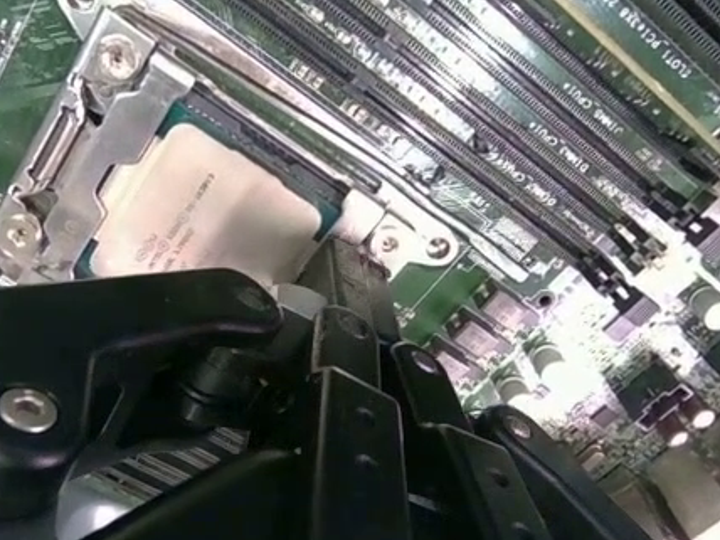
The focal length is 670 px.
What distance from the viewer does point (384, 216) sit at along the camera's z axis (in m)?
0.155

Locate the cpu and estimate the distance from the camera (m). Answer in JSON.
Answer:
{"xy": [202, 207], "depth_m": 0.146}

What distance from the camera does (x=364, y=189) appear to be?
0.501ft

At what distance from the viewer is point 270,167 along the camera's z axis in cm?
14.4

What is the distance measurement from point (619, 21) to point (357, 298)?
77mm

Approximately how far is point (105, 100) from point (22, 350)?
7.9 centimetres

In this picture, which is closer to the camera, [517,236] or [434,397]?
[434,397]

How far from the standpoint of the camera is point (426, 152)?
15.2 centimetres

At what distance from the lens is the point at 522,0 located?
13.9 centimetres

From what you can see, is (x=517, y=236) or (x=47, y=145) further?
(x=517, y=236)

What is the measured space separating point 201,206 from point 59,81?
39 mm

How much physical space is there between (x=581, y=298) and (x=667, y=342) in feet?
0.096

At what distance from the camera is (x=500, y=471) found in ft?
0.308

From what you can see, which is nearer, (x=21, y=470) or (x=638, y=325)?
(x=21, y=470)

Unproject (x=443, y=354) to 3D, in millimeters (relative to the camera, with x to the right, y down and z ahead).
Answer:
(21, 21, 170)

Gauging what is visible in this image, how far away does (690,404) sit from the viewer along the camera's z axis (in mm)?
182

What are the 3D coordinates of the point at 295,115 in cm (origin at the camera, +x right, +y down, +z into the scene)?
(-1.4, -3.3, 14.5)

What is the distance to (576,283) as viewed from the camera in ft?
0.567
